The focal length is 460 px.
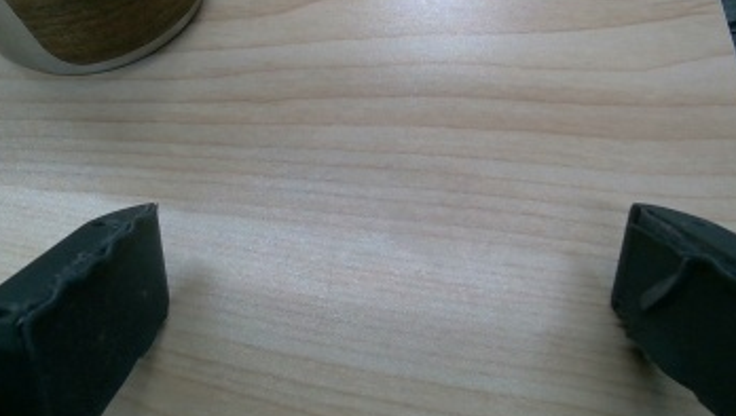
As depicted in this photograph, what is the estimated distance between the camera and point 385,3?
135 millimetres

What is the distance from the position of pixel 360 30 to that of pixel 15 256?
0.338 ft

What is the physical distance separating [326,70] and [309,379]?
7.8cm

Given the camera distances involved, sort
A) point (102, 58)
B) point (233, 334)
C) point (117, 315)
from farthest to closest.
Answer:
point (102, 58)
point (233, 334)
point (117, 315)

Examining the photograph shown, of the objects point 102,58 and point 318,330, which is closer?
point 318,330

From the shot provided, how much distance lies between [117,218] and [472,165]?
0.078 meters

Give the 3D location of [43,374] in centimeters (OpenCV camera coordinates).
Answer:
(-4.0, 2.0, 5.5)

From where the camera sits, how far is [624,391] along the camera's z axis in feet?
0.303

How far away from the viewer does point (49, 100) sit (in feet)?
0.384

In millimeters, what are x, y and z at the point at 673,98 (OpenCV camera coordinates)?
(81, -29, 123)

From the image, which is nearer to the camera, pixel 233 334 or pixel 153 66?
pixel 233 334

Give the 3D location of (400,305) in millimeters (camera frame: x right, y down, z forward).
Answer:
(7, 20, 98)

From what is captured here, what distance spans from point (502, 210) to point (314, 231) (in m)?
0.044

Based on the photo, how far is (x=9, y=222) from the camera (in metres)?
0.103

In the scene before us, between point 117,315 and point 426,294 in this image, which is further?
point 426,294

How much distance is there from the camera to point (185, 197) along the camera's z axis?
0.350 ft

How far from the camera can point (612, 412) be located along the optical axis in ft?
0.298

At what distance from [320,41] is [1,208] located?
0.295 feet

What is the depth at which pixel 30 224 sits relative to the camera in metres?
0.103

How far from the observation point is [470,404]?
90mm

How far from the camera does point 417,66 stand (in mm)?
125

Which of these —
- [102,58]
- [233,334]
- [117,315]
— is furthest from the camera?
[102,58]

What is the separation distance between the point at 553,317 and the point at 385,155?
5.2cm
